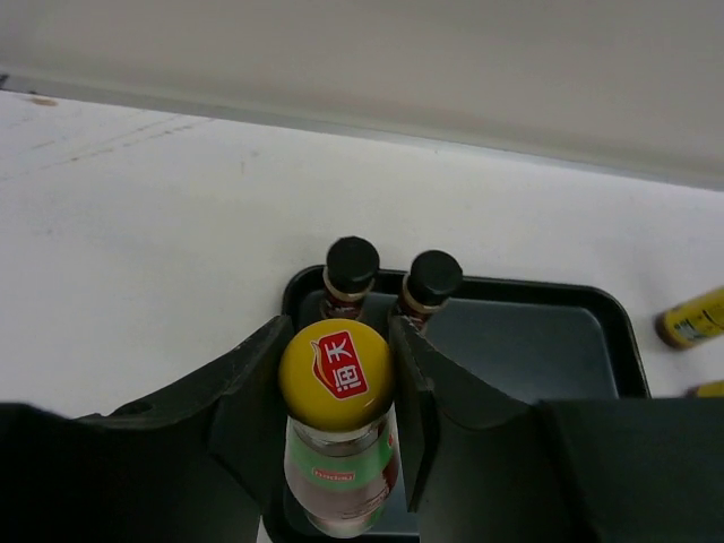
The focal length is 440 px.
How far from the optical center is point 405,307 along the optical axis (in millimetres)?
371

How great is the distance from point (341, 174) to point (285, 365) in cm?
40.6

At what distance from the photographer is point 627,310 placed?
1.533ft

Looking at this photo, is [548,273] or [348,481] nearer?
[348,481]

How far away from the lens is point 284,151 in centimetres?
50.5

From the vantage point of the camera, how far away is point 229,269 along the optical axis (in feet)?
1.408

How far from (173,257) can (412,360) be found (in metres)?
0.379

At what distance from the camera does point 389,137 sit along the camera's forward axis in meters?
0.534

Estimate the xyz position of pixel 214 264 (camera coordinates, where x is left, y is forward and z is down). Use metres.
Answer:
(0.136, 0.430, -0.013)

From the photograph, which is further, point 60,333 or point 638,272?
point 638,272

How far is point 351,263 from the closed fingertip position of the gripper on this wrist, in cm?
18.4

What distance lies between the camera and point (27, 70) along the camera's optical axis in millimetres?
507

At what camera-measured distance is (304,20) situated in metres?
0.425

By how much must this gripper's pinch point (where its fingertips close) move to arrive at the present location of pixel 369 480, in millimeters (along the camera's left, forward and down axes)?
(-10, -13, 46)

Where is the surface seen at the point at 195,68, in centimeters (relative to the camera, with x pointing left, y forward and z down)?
(17.7, 48.7, -23.3)

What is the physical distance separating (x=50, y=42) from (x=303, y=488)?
1.823 feet

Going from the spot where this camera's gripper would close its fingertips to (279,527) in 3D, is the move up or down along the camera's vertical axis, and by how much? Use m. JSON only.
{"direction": "down", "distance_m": 0.173}

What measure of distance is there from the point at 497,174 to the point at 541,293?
0.540 ft

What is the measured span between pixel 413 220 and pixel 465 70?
16.5 centimetres

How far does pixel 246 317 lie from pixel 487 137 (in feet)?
1.211

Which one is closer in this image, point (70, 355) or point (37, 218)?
point (70, 355)

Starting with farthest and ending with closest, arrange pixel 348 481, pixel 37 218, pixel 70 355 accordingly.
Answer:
pixel 37 218 → pixel 70 355 → pixel 348 481

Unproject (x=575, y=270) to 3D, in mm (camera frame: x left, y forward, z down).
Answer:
(-243, 481, -8)

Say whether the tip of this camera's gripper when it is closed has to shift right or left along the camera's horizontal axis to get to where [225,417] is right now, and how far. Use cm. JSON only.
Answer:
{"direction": "left", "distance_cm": 1.7}

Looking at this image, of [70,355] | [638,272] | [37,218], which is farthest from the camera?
[638,272]

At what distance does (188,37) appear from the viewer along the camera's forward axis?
45.2cm

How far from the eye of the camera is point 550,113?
0.506 meters
